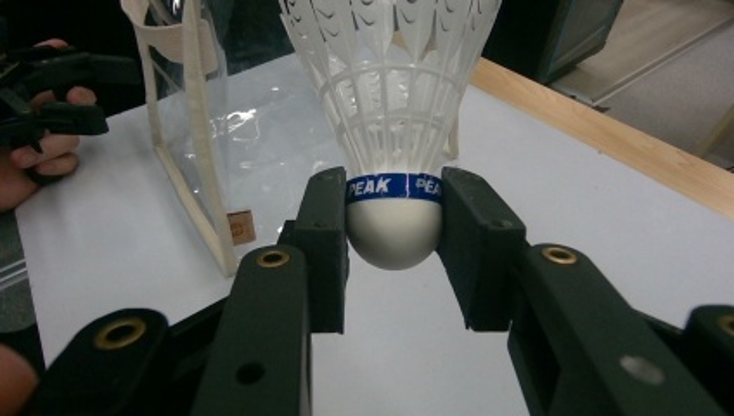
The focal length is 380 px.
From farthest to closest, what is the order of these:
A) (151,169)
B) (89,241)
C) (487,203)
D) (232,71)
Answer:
(232,71), (151,169), (89,241), (487,203)

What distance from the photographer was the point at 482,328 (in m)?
0.085

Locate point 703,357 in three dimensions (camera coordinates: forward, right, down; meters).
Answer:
(0.059, 0.053, 0.024)

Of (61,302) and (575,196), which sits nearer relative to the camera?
(61,302)

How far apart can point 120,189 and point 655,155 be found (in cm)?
56.9

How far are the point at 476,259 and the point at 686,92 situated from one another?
2326 millimetres

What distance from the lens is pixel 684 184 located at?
0.384m

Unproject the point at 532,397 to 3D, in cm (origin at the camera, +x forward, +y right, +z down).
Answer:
(7.0, 3.1, 3.6)

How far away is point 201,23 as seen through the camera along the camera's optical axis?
205mm

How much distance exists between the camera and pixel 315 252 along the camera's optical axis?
0.257ft

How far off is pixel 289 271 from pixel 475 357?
22.2 cm

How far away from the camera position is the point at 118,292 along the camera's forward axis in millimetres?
293

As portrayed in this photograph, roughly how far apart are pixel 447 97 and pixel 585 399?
7.3 centimetres

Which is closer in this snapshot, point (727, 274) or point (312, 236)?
point (312, 236)

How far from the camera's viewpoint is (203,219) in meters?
0.332

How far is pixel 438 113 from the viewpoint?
0.099m

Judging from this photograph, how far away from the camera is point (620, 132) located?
445 mm
